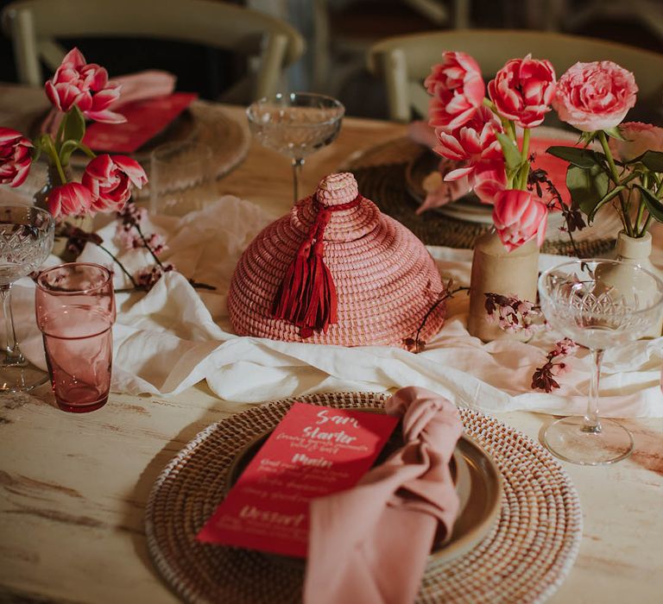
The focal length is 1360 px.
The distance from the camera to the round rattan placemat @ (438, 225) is sixty-four inches.
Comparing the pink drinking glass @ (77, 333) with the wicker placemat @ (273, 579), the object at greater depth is the pink drinking glass.
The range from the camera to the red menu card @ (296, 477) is forty-six inches.
